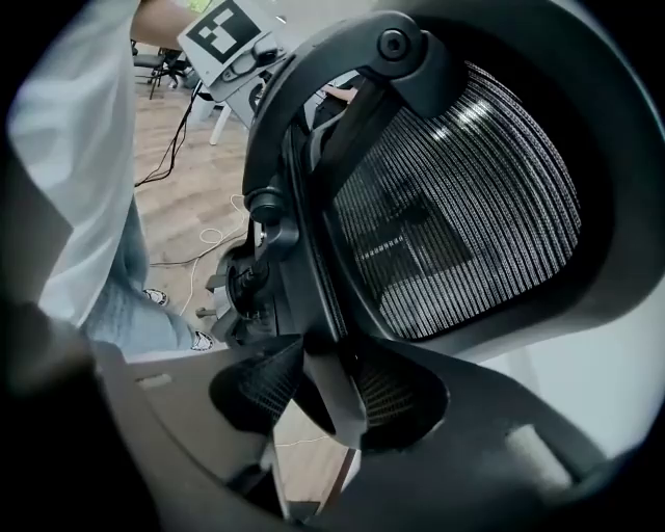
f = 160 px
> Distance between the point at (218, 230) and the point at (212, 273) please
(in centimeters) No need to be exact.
roughly 35 cm
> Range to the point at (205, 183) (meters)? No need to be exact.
roughly 1.03 m
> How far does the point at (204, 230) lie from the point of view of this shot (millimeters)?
roughly 931 mm
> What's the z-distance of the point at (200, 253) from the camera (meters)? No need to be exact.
roughly 0.87 m
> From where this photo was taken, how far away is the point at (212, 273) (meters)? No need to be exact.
roughly 0.88 m
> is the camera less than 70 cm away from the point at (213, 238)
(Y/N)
N
